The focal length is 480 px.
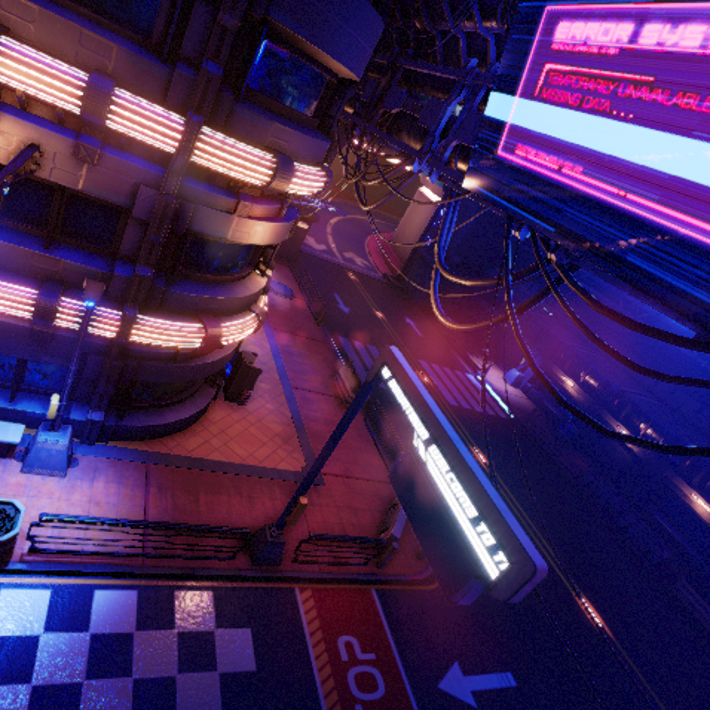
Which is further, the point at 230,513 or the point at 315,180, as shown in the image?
the point at 230,513

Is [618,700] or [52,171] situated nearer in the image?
[52,171]

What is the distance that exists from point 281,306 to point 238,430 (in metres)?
12.2

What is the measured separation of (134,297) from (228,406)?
24.4 feet

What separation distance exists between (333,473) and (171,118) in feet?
42.5

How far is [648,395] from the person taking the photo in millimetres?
27445

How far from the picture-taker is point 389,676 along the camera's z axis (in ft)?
41.4

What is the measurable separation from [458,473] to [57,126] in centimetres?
1010

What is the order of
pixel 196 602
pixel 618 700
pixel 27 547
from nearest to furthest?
pixel 27 547 → pixel 196 602 → pixel 618 700

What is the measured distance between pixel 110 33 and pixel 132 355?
744 centimetres

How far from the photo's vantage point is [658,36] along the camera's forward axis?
6.82 meters

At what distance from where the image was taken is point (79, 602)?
33.2ft

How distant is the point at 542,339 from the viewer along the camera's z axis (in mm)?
35849

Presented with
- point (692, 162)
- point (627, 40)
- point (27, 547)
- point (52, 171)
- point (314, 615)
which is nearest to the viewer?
point (692, 162)

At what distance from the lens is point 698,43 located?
6.35 metres

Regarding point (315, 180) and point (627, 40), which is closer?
point (627, 40)

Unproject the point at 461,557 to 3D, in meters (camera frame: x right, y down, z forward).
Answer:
(1.58, 3.08, 7.53)

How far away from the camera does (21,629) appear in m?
9.18

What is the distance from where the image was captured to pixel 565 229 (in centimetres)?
846

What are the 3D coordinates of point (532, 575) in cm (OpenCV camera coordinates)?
(228, 287, 654)

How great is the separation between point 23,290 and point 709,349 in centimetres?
1243

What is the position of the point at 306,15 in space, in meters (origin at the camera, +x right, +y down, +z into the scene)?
(-1.01, -6.92, 9.39)

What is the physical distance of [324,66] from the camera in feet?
36.4
